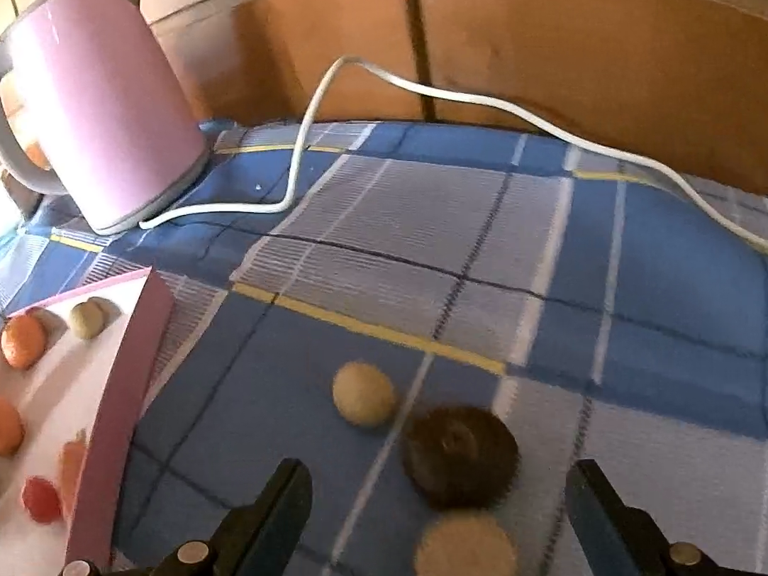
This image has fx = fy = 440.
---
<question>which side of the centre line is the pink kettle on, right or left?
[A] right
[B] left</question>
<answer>[B] left</answer>
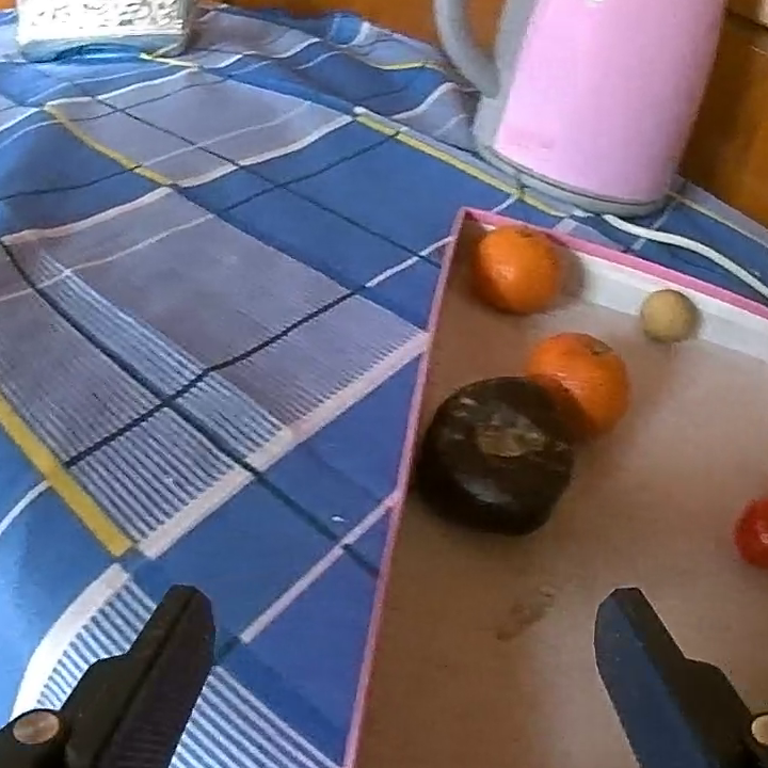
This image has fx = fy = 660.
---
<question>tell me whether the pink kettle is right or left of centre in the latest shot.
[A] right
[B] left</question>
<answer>[A] right</answer>
